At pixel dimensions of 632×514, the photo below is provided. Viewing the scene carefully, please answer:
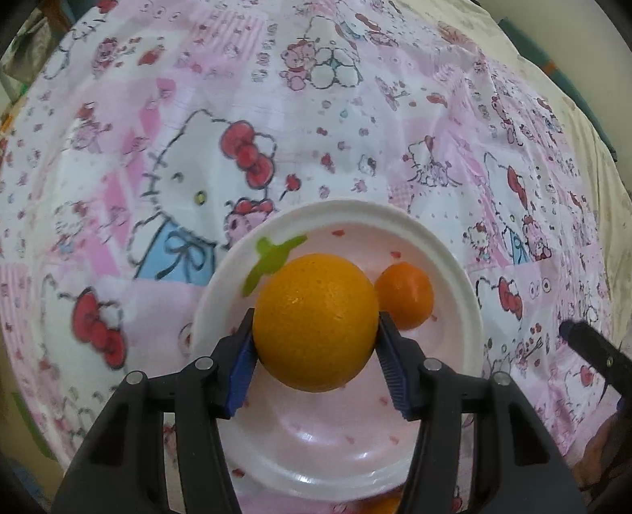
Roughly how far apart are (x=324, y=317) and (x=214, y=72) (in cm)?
23.1

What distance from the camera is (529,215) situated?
9.13 inches

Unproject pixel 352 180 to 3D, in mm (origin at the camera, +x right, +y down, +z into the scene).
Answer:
(28, -59, 183)

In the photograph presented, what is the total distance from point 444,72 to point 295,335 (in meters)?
0.393

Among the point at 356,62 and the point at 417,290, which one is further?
the point at 356,62

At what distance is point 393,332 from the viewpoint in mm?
93

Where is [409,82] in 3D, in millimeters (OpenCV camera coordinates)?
(119, -220, 243)

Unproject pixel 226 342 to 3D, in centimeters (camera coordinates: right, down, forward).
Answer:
(-3.5, 3.3, 8.9)

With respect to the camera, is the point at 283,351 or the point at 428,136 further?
the point at 428,136

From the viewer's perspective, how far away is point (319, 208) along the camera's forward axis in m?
0.151

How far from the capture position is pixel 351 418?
14.2 cm

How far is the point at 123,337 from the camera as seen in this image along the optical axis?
10.5cm

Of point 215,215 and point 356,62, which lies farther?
point 356,62

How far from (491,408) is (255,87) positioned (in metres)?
0.259

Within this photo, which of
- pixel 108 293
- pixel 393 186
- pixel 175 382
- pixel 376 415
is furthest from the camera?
pixel 393 186

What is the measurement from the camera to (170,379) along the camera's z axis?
68mm

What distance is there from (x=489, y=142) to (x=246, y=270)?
33.2 cm

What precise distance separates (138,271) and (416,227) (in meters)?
0.187

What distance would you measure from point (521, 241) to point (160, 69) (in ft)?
1.370

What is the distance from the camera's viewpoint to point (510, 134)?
0.815 ft

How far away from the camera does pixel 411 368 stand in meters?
0.074

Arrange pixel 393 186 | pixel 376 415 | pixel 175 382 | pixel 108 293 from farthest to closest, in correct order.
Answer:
pixel 393 186
pixel 376 415
pixel 108 293
pixel 175 382

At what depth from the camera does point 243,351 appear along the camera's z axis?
85mm
